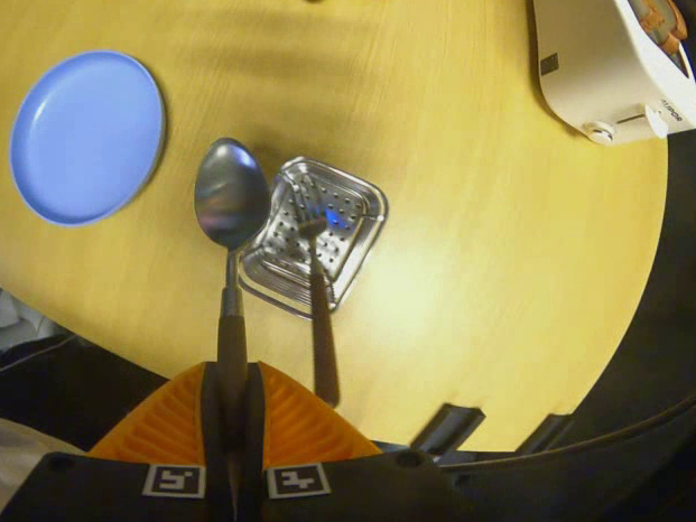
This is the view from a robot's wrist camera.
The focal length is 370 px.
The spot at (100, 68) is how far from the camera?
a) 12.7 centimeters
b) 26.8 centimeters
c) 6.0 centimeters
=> b
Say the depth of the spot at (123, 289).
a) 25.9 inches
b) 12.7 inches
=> b
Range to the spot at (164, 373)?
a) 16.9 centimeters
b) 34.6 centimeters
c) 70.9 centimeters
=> b
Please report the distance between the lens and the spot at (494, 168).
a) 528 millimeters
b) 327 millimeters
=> b
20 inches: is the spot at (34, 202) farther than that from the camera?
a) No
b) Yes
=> a
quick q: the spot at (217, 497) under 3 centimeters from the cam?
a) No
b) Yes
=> a
